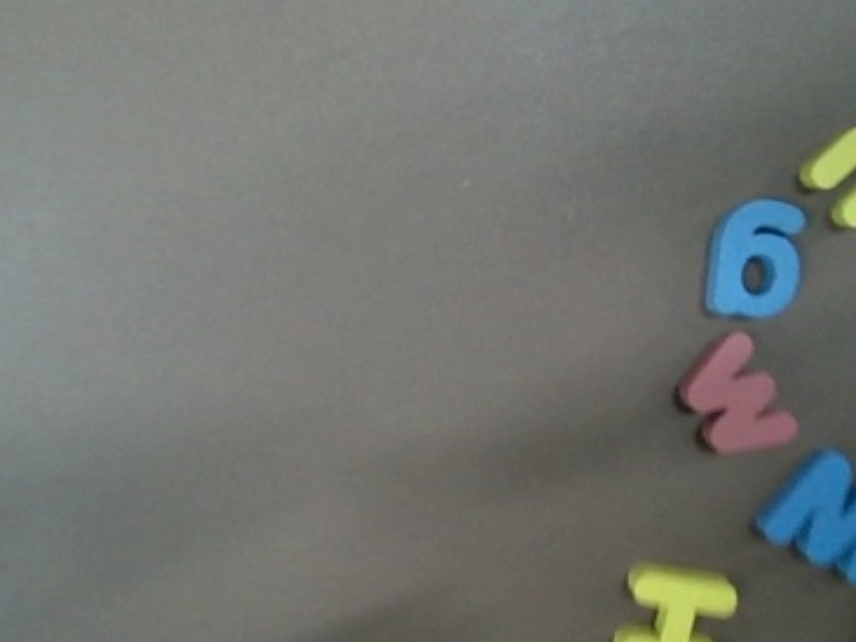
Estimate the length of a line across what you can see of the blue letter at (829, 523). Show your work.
Physical span ~ 2.6 cm
Edges: (809, 561), (851, 483)
Span in the image = sqrt((851 - 809)**2 + (561 - 483)**2) = 89 px
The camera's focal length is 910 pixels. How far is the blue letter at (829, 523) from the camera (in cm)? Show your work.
Depth = focal length * physical span / span in the image = 910 * 2.6 / 89 = 26.6 cm
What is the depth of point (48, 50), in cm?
24.2
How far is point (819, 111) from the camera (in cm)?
25.4
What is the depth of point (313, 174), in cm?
25.0
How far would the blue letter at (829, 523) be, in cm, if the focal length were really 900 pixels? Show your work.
Depth = focal length * physical span / span in the image = 900 * 2.6 / 89 = 26.3 cm
